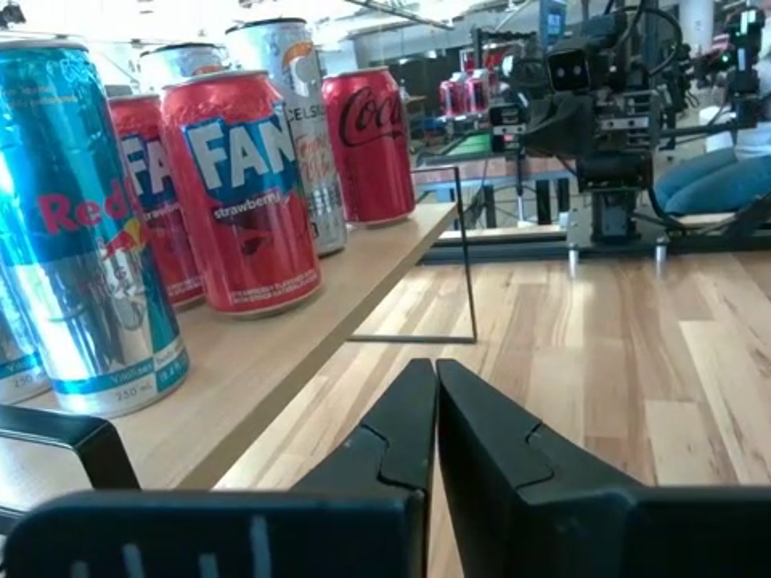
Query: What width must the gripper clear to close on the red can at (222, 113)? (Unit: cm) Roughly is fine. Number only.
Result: 6
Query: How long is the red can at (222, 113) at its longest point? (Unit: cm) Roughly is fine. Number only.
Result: 12
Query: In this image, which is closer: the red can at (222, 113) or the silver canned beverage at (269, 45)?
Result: red can
